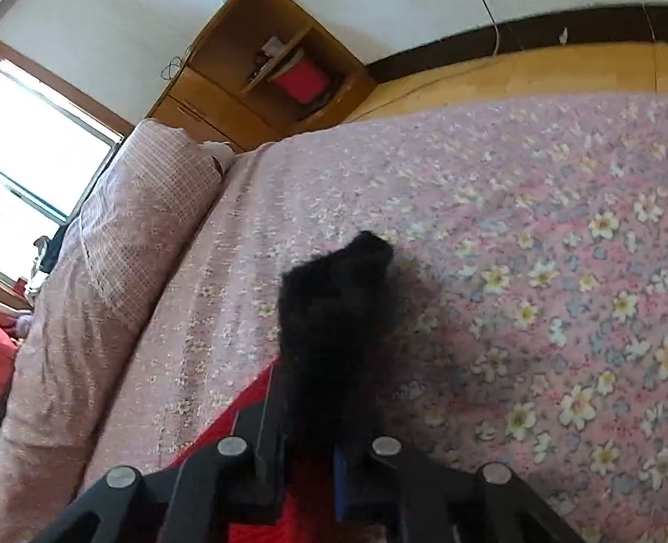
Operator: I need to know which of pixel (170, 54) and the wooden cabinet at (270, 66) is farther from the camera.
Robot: pixel (170, 54)
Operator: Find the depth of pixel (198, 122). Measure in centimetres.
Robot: 179.4
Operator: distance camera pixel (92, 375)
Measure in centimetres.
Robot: 40.0
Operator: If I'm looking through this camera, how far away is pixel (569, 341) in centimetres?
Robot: 9.6
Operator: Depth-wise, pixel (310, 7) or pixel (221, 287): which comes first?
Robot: pixel (221, 287)
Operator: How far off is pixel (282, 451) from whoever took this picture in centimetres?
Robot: 7.9
